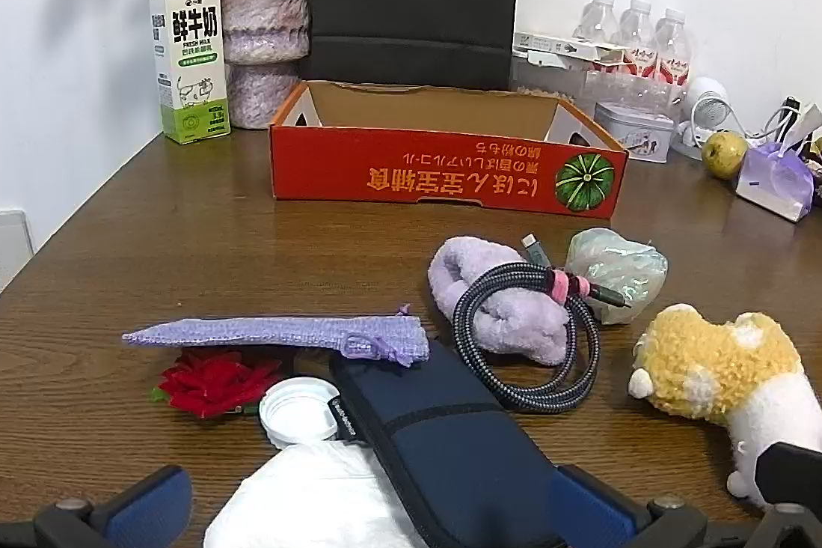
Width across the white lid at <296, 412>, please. around 0.032 m
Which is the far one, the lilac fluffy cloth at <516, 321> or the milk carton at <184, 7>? the milk carton
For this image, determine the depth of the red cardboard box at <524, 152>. around 0.457 m
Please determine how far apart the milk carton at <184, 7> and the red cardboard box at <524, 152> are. around 0.432 m
